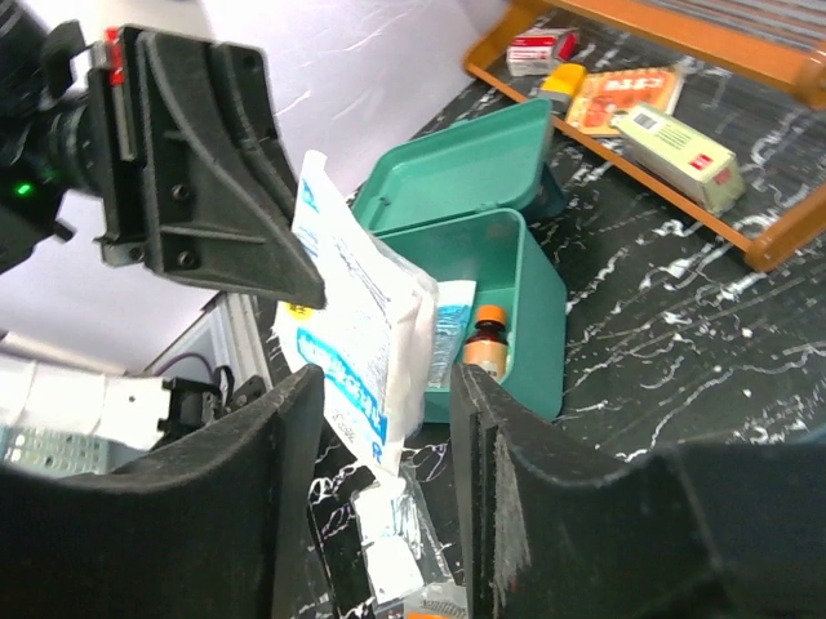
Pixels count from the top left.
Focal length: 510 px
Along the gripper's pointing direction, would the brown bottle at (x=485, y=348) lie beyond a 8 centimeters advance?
yes

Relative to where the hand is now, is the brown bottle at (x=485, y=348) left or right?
right

